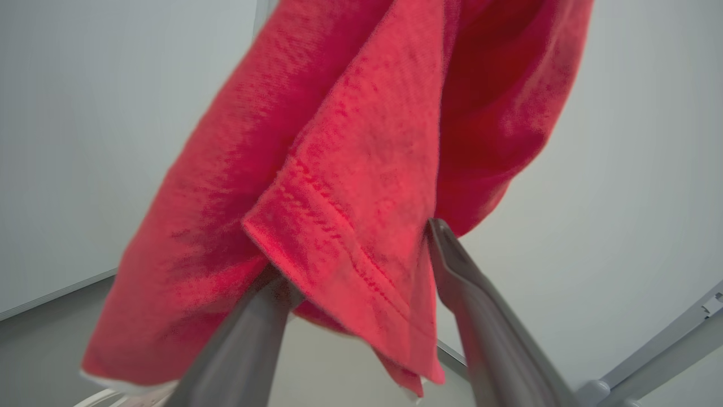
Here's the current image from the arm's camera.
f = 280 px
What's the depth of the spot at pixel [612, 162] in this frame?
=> 43.9 centimetres.
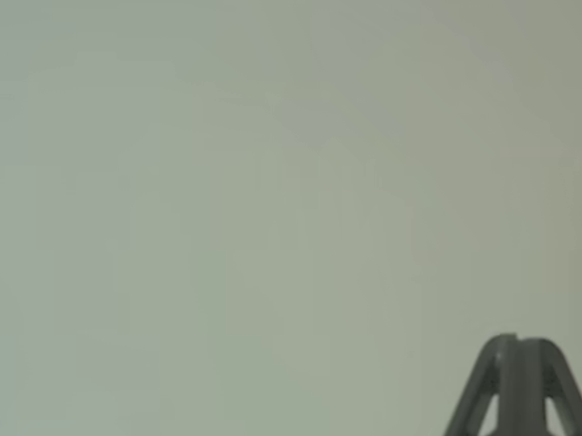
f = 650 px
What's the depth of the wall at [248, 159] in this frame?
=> 69.8 centimetres.
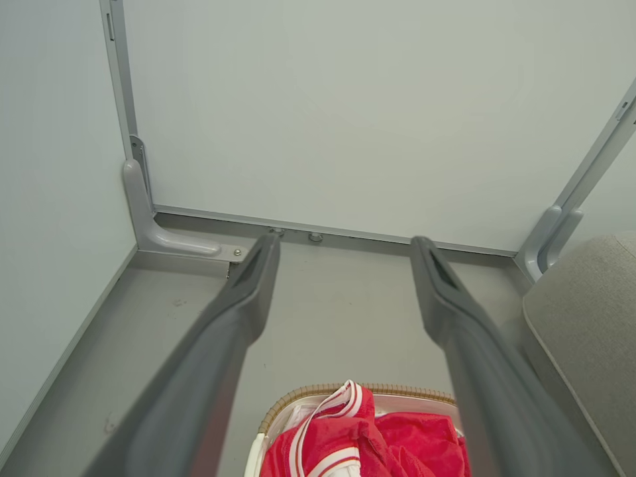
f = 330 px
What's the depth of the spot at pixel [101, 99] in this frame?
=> 44.2 centimetres.
